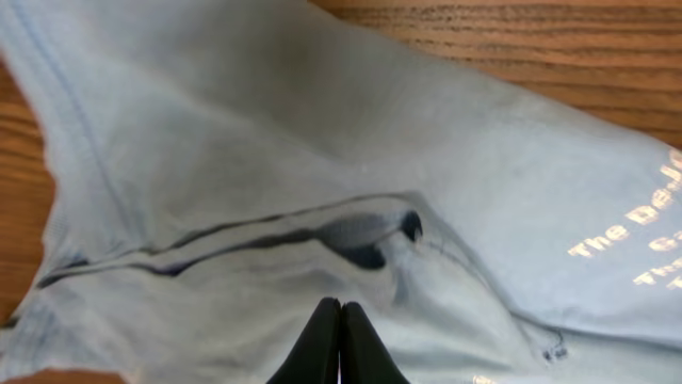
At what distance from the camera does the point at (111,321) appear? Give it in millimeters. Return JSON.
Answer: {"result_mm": 152}
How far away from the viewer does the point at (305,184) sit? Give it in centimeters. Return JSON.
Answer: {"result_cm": 13.4}
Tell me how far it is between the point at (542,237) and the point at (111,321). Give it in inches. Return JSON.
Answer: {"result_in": 7.5}
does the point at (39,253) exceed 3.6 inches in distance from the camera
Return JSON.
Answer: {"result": true}
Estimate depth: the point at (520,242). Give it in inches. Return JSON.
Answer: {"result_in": 5.6}
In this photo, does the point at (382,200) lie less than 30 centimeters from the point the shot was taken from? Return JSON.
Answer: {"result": true}
